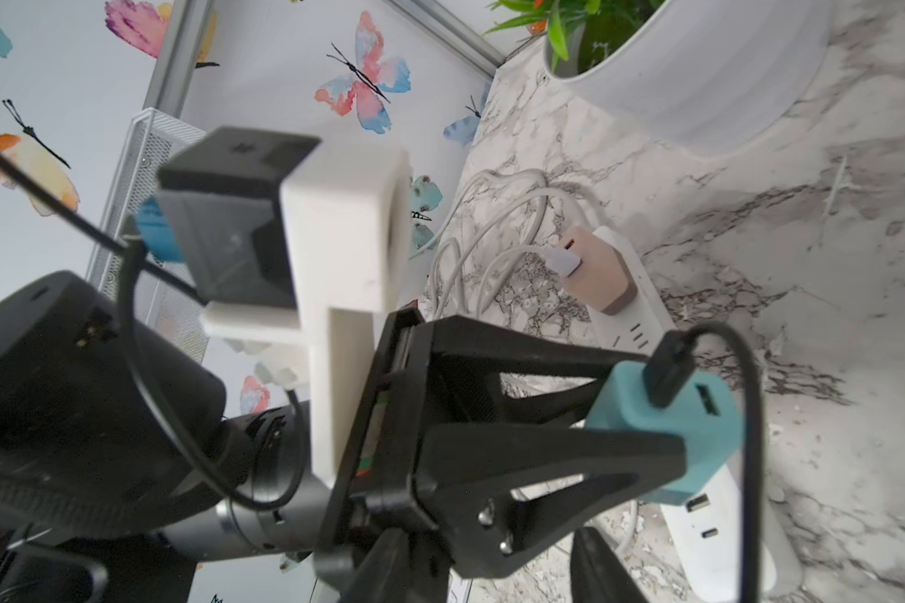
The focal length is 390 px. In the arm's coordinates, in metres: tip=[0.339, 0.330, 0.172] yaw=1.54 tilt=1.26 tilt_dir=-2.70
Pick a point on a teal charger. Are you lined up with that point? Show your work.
Teal charger: pixel (702, 416)
Where the gripper would land if lowered straight down: (756, 569)
Error right in the image: about 0.037 m (measured parallel to the ground, though from here the point appears left of the landing spot)
Error up in the image: about 0.032 m
Image right, in the arm's axes = (cos(yaw), sin(yaw)) = (cos(1.54), sin(1.54)) = (0.031, 1.000)
Image up, in the arm's axes = (-sin(yaw), cos(yaw)) = (-1.000, 0.031)
Move = error right * image right + error up * image up = 0.037 * (0.031, 1.000) + 0.032 * (-1.000, 0.031) = (-0.031, 0.038) m
Goal = tip + move = (0.339, 0.330) + (-0.031, 0.038) = (0.308, 0.368) m
Length of the move = sqrt((-0.031)^2 + 0.038^2) = 0.049 m
Lined up (within 0.02 m)? 0.049 >= 0.02, so no
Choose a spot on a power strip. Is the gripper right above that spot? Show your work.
Power strip: pixel (702, 523)
Where the gripper would land if lowered straight down: (756, 569)
Error right in the image: about -0.016 m
Error up in the image: about 0.018 m
Image right, in the arm's axes = (cos(yaw), sin(yaw)) = (cos(1.54), sin(1.54)) = (0.031, 1.000)
Image up, in the arm's axes = (-sin(yaw), cos(yaw)) = (-1.000, 0.031)
Move = error right * image right + error up * image up = -0.016 * (0.031, 1.000) + 0.018 * (-1.000, 0.031) = (-0.018, -0.015) m
Goal = tip + move = (0.339, 0.330) + (-0.018, -0.015) = (0.321, 0.315) m
Length of the move = sqrt((-0.018)^2 + (-0.015)^2) = 0.023 m
Lined up (within 0.02 m)? 0.023 >= 0.02, so no
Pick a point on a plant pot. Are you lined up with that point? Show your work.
Plant pot: pixel (717, 64)
Where the gripper would land if lowered straight down: (756, 569)
Error right in the image: about 0.072 m (measured parallel to the ground, though from here the point appears left of the landing spot)
Error up in the image: about 0.194 m
Image right, in the arm's axes = (cos(yaw), sin(yaw)) = (cos(1.54), sin(1.54)) = (0.031, 1.000)
Image up, in the arm's axes = (-sin(yaw), cos(yaw)) = (-1.000, 0.031)
Move = error right * image right + error up * image up = 0.072 * (0.031, 1.000) + 0.194 * (-1.000, 0.031) = (-0.192, 0.078) m
Goal = tip + move = (0.339, 0.330) + (-0.192, 0.078) = (0.147, 0.408) m
Length of the move = sqrt((-0.192)^2 + 0.078^2) = 0.207 m
Lined up (within 0.02 m)? 0.207 >= 0.02, so no
